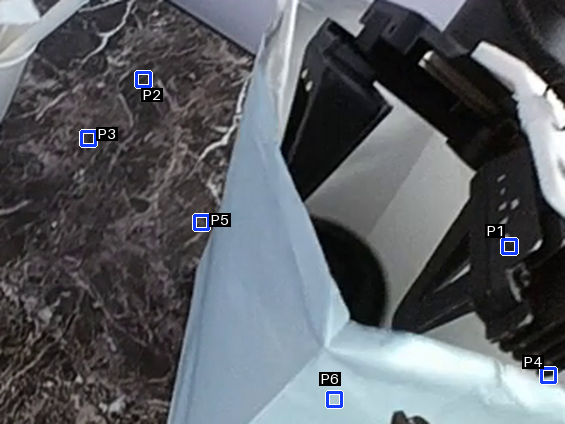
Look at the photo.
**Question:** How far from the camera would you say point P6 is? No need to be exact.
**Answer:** 18 cm.

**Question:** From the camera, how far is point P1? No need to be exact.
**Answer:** 12 cm.

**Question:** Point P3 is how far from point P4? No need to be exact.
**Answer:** 44 cm.

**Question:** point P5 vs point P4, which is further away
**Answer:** Point P5.

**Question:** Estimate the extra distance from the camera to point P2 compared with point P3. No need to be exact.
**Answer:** 8 cm.

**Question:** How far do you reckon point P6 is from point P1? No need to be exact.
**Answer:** 8 cm.

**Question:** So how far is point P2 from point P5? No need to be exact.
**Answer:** 17 cm.

